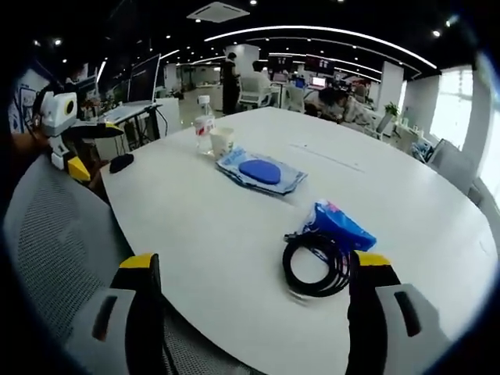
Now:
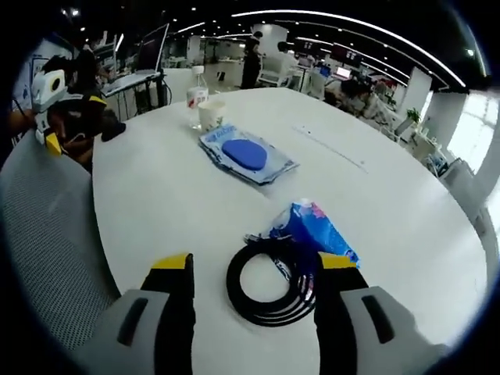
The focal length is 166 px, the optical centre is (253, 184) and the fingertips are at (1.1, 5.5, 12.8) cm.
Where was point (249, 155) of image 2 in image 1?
[266, 172]
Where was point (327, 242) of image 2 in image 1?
[346, 227]
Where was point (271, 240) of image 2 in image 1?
[306, 234]
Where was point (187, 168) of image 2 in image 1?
[213, 190]
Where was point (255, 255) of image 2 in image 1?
[297, 248]
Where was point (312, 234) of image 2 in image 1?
[336, 223]
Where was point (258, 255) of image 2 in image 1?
[299, 248]
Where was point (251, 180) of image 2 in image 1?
[274, 192]
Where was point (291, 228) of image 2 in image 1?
[318, 223]
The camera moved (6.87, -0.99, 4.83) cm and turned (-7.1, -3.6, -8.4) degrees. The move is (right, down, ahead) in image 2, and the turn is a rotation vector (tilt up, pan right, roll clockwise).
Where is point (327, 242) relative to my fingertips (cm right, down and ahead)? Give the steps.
In image 1: (346, 227)
Lens distortion: too large to triangulate
Depth by eye ~ 19.4 cm
Right of the camera ~ 9.9 cm
Down from the camera ~ 7.8 cm
From the fingertips = (right, down, depth) - fingertips = (9.9, 7.8, 19.4) - (1.1, 5.5, 12.8) = (8.8, 2.3, 6.6) cm
Would closing now pinch that exact spot? no
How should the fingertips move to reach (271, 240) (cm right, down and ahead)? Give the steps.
In image 1: (306, 234)
Lens distortion: too large to triangulate
Depth by eye ~ 20.9 cm
Right of the camera ~ 2.4 cm
Down from the camera ~ 7.4 cm
From the fingertips = (right, down, depth) - fingertips = (2.4, 7.4, 20.9) - (1.1, 5.5, 12.8) = (1.3, 1.9, 8.1) cm
Would closing now pinch that exact spot? no
